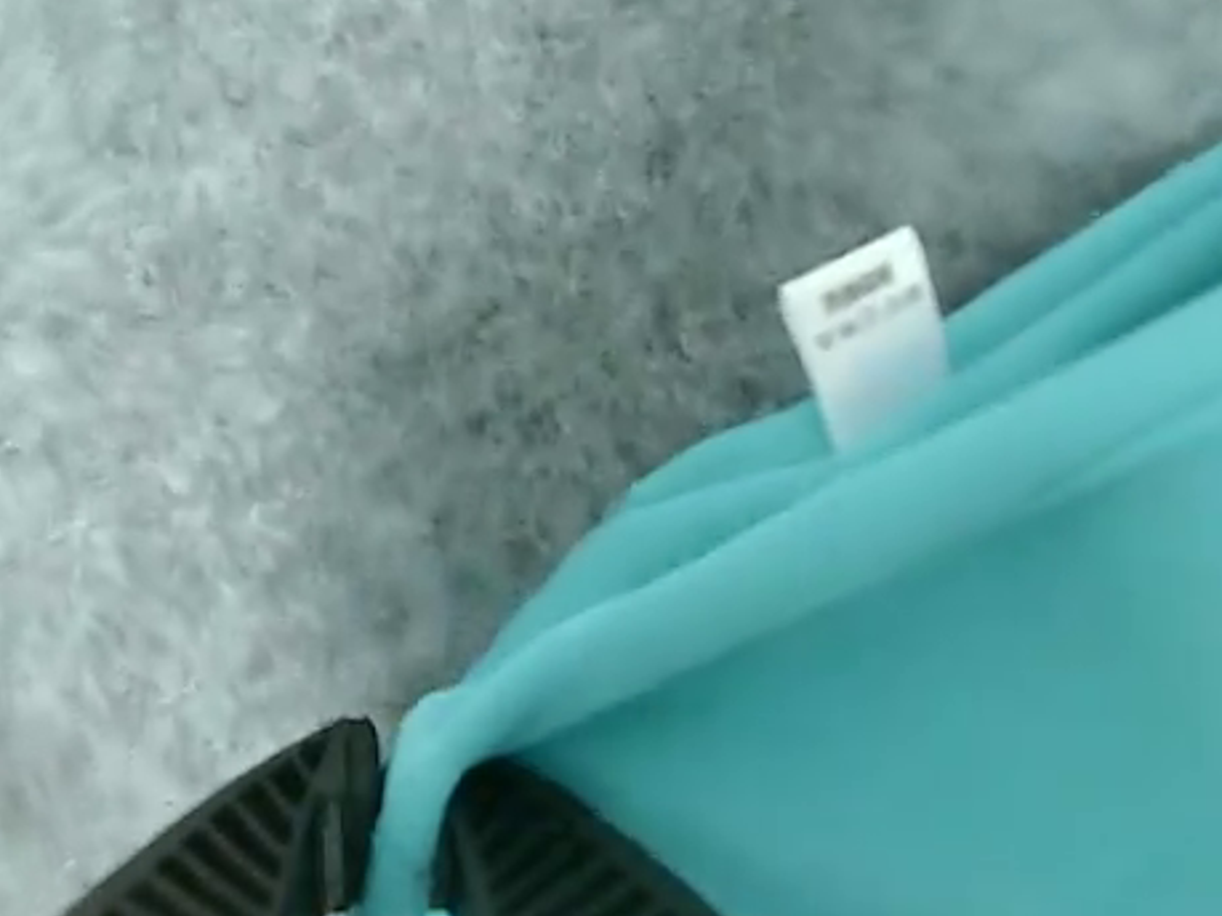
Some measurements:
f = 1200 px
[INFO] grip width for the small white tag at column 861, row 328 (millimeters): 14
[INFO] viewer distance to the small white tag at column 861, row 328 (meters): 0.123
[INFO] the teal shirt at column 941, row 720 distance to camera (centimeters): 12.3
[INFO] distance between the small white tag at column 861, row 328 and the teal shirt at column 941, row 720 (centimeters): 4.1
